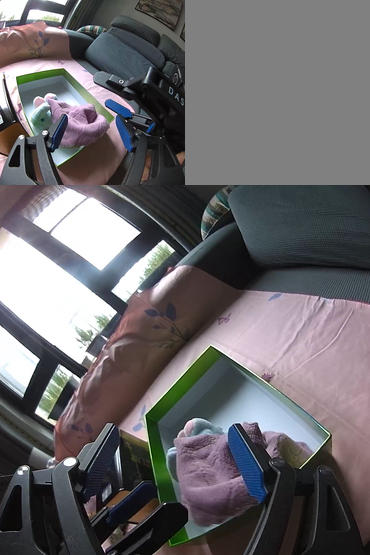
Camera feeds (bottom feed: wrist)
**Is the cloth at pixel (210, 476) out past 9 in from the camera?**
no

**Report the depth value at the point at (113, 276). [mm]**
1087 mm

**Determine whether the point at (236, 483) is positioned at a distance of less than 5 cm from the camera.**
no

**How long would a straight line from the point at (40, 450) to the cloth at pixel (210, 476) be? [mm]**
1634 mm

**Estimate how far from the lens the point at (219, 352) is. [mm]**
316 mm

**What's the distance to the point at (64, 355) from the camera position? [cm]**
112.9 cm

